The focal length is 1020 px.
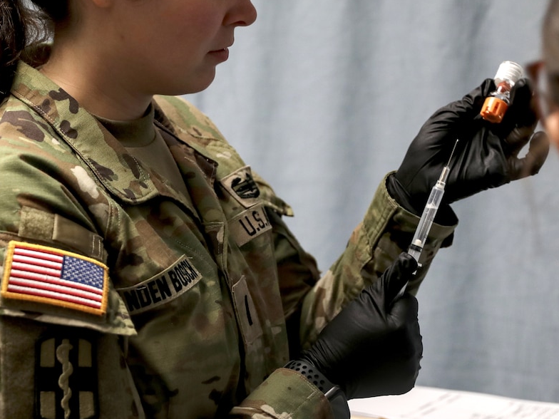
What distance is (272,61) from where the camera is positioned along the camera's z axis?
200 centimetres

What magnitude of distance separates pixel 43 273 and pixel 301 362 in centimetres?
35

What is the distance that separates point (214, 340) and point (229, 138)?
1.04 metres

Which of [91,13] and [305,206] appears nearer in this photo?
[91,13]

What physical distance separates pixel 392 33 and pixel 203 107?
41 centimetres

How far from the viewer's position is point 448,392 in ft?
5.80

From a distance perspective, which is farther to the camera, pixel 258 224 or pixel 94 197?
pixel 258 224

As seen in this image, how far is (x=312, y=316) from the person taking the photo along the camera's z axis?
1.31m

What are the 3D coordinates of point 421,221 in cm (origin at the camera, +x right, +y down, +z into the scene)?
(17, 1, 124)

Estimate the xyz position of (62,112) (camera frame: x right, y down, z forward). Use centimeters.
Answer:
(-23, -10, 105)

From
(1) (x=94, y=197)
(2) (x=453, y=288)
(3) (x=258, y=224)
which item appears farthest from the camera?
(2) (x=453, y=288)

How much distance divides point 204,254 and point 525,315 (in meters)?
0.97

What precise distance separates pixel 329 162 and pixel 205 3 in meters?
0.95

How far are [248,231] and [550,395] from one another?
35.7 inches

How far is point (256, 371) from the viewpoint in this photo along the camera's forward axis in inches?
44.3

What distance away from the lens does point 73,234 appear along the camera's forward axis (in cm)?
94

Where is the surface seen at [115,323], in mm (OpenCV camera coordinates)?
(-150, 104, 926)

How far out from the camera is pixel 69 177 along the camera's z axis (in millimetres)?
977

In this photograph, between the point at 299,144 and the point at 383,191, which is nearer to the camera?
the point at 383,191

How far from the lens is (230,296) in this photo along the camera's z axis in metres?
1.11

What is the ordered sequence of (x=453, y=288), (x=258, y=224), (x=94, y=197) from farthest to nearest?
(x=453, y=288) → (x=258, y=224) → (x=94, y=197)

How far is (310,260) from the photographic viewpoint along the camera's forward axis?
4.48 ft

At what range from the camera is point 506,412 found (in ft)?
5.36
